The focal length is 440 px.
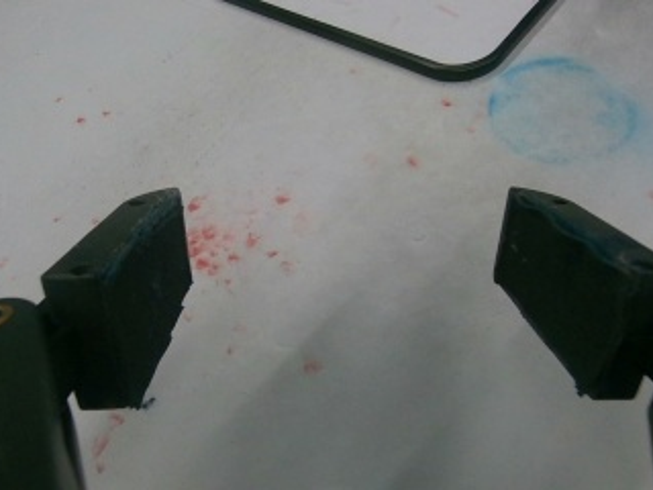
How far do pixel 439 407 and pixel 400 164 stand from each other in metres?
0.079

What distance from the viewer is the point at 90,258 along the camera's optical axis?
75 millimetres

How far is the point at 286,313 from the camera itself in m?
0.131

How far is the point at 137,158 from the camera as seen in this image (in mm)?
176

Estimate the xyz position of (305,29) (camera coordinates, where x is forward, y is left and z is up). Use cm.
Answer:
(19.6, 1.0, 9.6)

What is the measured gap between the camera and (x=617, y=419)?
0.103 metres

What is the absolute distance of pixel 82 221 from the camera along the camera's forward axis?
0.538 ft

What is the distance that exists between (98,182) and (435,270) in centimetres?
13.3

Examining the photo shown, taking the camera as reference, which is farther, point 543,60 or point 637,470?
point 543,60

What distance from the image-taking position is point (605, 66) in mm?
156

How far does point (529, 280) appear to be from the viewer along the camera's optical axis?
0.310 ft

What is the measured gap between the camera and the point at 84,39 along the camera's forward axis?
0.228 m

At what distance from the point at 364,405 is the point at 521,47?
14.2 centimetres

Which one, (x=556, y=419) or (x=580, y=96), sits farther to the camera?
(x=580, y=96)

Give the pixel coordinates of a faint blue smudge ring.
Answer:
(562, 109)

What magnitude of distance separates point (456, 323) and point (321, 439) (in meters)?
0.047

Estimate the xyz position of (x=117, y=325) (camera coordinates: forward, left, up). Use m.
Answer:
(0.075, 0.036, -0.014)

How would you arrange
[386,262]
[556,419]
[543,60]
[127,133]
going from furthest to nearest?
1. [127,133]
2. [543,60]
3. [386,262]
4. [556,419]
